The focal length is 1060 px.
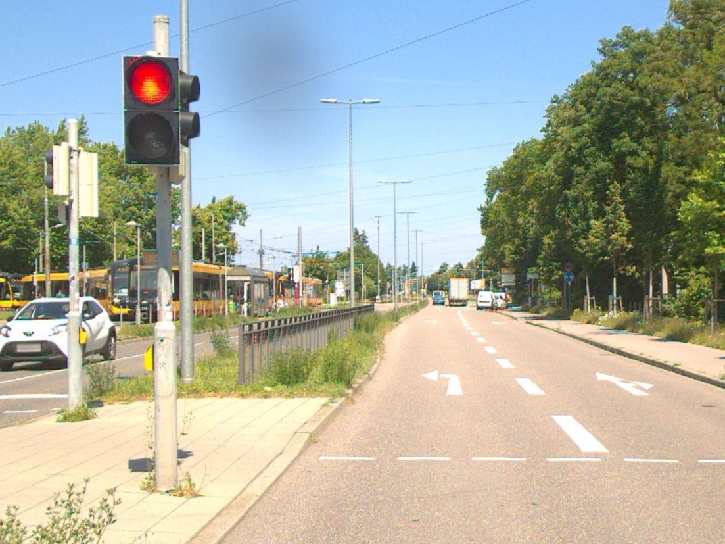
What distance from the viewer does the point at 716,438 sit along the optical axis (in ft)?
36.1

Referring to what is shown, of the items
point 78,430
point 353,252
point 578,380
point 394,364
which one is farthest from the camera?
point 353,252

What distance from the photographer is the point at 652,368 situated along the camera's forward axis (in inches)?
862

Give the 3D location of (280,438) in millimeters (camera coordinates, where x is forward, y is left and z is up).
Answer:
(10548, 798, -1561)

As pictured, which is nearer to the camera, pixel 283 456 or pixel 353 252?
pixel 283 456

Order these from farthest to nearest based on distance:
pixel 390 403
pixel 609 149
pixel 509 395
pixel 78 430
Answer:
pixel 609 149
pixel 509 395
pixel 390 403
pixel 78 430

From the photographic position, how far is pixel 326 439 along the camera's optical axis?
36.4ft

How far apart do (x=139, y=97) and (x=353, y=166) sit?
34.5 metres

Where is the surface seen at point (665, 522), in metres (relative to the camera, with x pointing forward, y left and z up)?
(6.94, -2.03, -1.60)

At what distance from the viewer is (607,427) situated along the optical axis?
1178 cm

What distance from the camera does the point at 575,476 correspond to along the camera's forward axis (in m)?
8.76

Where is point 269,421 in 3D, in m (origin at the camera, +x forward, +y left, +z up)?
(11.70, 1.01, -1.56)

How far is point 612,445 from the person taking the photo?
10518 mm

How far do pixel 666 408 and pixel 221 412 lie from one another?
5.87 metres

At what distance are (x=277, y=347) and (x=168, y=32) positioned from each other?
10604mm

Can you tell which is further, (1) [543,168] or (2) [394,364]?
(1) [543,168]

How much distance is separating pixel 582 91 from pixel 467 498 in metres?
56.2

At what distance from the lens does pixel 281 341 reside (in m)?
19.0

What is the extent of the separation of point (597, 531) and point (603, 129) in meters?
56.0

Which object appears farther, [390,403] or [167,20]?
[390,403]

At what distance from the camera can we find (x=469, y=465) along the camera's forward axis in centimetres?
930

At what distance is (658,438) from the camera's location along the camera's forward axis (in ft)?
36.0

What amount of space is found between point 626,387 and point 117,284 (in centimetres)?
5395
